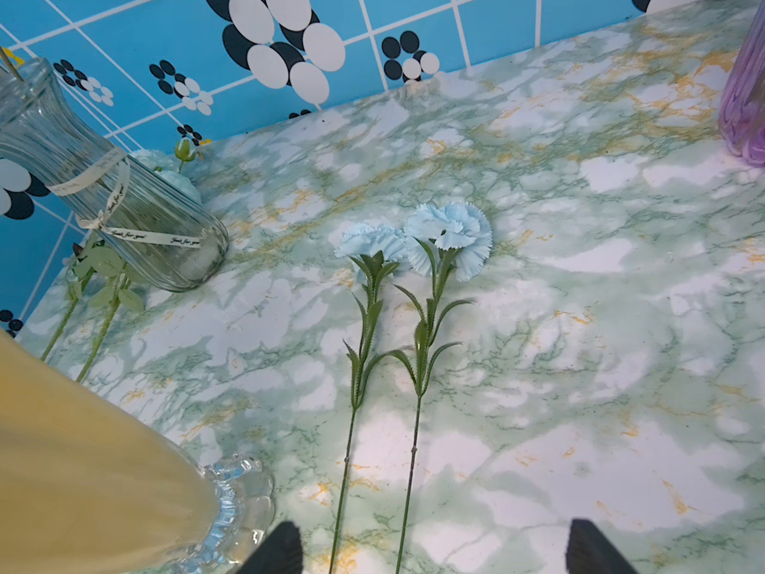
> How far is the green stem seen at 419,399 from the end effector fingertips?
roughly 196 millimetres
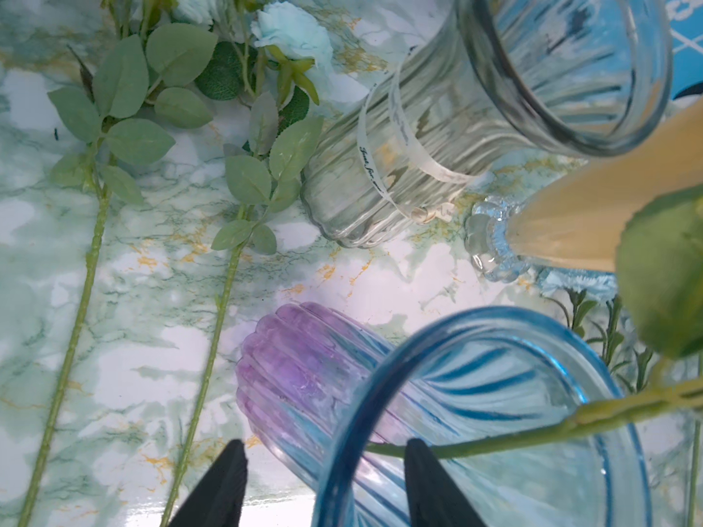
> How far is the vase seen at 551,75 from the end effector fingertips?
roughly 183 millimetres
